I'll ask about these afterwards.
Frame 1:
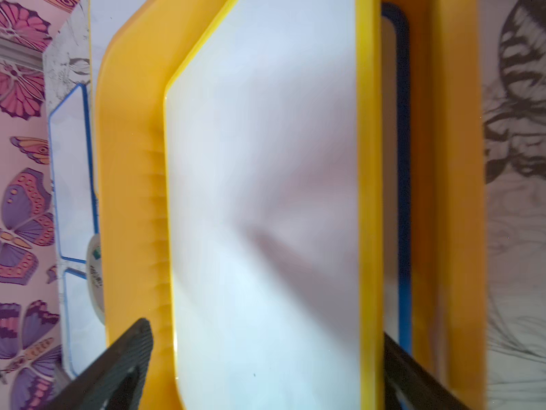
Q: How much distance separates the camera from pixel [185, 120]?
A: about 0.191 m
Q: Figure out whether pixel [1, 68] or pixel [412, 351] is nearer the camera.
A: pixel [412, 351]
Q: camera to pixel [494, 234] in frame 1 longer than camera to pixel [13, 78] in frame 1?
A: no
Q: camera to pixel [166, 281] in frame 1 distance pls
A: about 0.229 m
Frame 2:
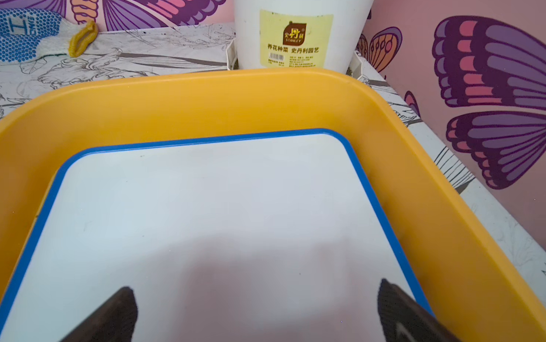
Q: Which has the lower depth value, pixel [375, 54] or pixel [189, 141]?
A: pixel [189, 141]
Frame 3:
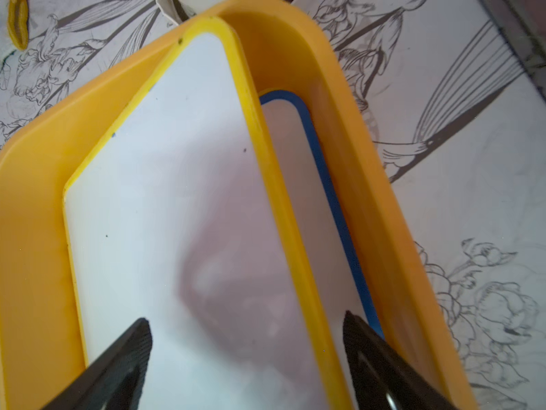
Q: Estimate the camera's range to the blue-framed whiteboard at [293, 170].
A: about 0.141 m
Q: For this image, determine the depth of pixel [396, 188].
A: about 0.164 m
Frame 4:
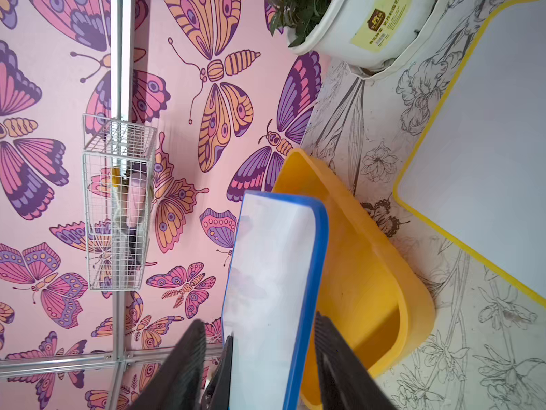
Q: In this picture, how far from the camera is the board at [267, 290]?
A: about 0.174 m
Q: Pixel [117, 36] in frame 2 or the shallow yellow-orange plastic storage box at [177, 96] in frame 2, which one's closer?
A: the shallow yellow-orange plastic storage box at [177, 96] in frame 2
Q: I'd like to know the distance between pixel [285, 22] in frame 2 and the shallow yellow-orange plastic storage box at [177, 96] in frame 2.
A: about 0.110 m
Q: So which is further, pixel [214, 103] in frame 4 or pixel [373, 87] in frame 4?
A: pixel [214, 103] in frame 4
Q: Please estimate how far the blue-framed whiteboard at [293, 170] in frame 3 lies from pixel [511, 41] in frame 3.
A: about 0.151 m
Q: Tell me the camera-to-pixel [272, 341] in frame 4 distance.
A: about 0.151 m
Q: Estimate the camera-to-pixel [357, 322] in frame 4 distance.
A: about 0.358 m
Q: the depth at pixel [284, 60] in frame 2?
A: about 0.236 m
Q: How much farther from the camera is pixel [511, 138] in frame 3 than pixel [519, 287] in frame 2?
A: 0.043 m
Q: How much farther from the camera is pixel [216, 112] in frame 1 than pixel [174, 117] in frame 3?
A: 0.043 m
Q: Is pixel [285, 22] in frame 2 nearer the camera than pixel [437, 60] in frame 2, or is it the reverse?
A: pixel [285, 22] in frame 2
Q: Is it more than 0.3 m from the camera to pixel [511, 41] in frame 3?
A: no
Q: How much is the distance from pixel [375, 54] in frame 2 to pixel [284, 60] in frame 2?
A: about 0.250 m
